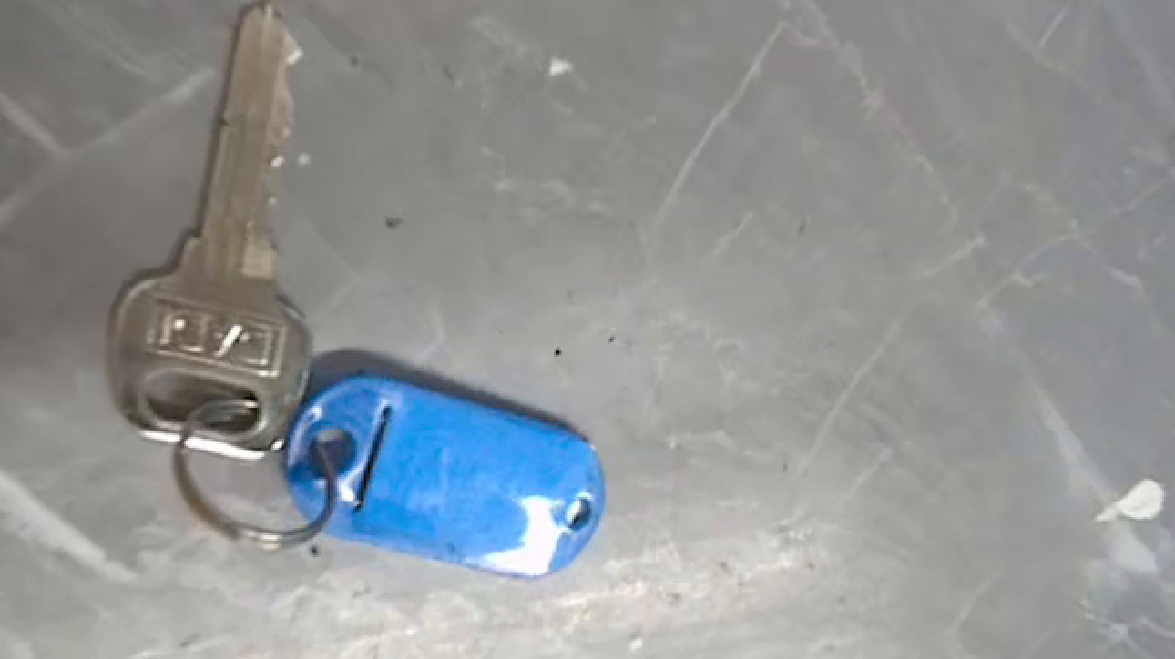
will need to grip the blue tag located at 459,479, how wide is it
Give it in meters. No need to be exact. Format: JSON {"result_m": 0.02}
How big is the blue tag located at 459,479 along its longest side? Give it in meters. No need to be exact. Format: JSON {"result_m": 0.05}
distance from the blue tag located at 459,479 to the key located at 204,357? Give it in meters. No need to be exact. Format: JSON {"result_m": 0.04}
